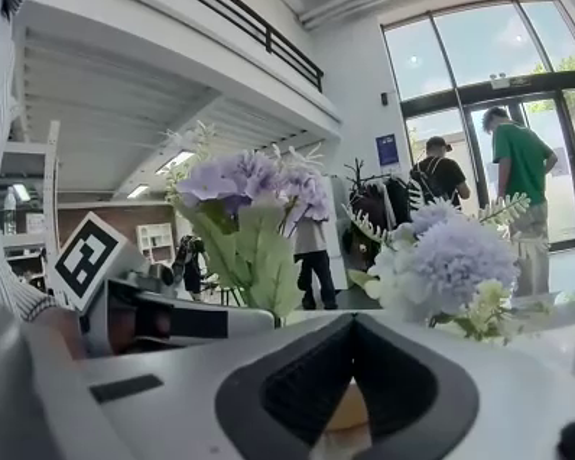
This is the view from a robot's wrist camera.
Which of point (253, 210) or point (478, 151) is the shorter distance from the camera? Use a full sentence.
In this photo, of point (253, 210) and point (478, 151), the one closer to the camera is point (253, 210).
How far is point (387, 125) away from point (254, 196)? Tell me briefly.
Going straight from point (387, 125) to point (254, 196) covers 3.39 metres.
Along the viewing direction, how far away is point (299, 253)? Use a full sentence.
From the viewpoint of this photo, point (299, 253) is 2.58 metres away.
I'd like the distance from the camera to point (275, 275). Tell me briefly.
The camera is separated from point (275, 275) by 0.20 metres.
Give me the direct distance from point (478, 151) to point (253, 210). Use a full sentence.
The actual distance between point (478, 151) and point (253, 210) is close to 3.63 metres.
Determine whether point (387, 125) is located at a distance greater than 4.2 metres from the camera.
Nope.
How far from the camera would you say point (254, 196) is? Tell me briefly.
The depth of point (254, 196) is 0.18 metres.
